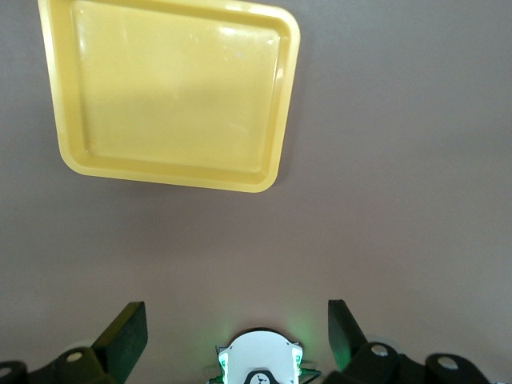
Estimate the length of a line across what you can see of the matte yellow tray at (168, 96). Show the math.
Real span ≈ 33.2 cm
Edges: (49, 77), (290, 101)
Apparent span = √((290 - 49)² + (101 - 77)²) = 242 px
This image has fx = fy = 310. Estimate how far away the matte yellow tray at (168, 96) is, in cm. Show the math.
Distance from the camera = focal length · real span / apparent span = 310 · 33.2 / 242 = 42.5 cm
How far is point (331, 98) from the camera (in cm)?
46.8
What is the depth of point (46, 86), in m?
0.450
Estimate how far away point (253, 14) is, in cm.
40.5
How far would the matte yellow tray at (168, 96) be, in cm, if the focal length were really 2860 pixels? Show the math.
Distance from the camera = focal length · real span / apparent span = 2860 · 33.2 / 242 = 392.4 cm
